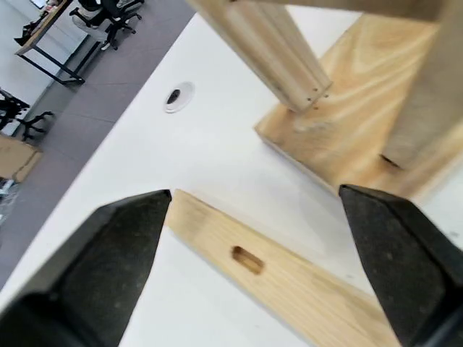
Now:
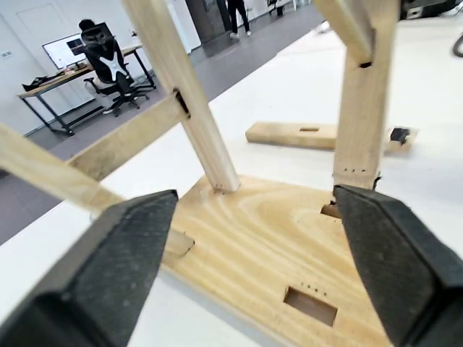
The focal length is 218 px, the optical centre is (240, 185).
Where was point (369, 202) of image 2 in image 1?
on the gripper
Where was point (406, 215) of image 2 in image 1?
on the gripper
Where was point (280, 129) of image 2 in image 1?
out of view
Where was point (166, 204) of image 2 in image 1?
on the gripper
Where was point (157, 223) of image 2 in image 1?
on the gripper
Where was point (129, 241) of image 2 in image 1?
on the gripper
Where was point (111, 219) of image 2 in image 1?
on the gripper
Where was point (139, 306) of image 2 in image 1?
on the gripper
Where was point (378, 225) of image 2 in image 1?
on the gripper
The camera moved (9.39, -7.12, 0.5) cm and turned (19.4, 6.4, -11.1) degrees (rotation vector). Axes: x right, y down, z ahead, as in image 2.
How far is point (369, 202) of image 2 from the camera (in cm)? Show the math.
Match in image 1: it moves with the camera, so can't triangulate
Depth by eye: about 7.1 cm
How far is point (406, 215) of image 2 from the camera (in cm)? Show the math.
Match in image 1: it moves with the camera, so can't triangulate
Depth by eye: about 6.2 cm
